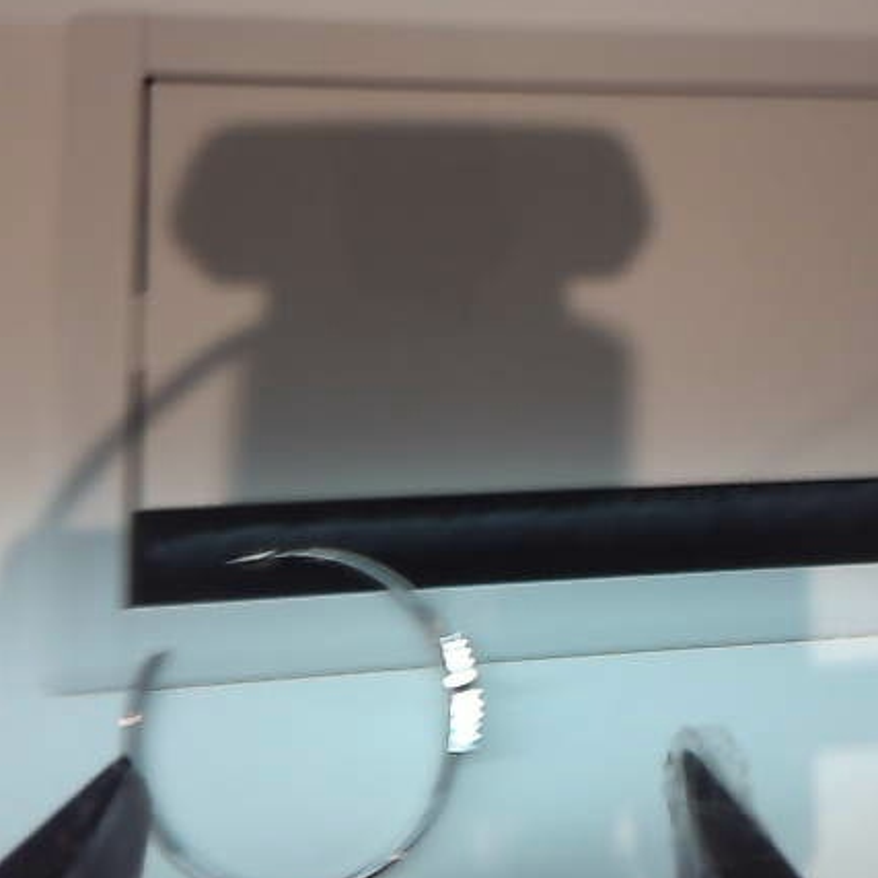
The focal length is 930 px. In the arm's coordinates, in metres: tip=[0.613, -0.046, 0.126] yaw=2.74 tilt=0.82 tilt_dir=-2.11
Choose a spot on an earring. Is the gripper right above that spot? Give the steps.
Earring: pixel (309, 722)
Going straight down, the gripper lands at: (397, 713)
Gap right in the picture ≈ -0.014 m
Gap up in the picture ≈ -0.002 m
Picture right, in the arm's axes = (cos(yaw), sin(yaw)) = (cos(2.74), sin(2.74)) = (-0.920, 0.391)
Picture up, in the arm's axes = (-sin(yaw), cos(yaw)) = (-0.391, -0.920)
Move = gap right × picture right + gap up × picture up = -0.014 × (-0.920, 0.391) + (-0.002) × (-0.391, -0.920) = (0.014, -0.004) m
New position = tip + move = (0.613, -0.046) + (0.014, -0.004) = (0.627, -0.050) m
Distance to move = √(0.014² + (-0.004)²) = 0.015 m
Lined up (within 0.02 m)? 0.015 < 0.02, so yes
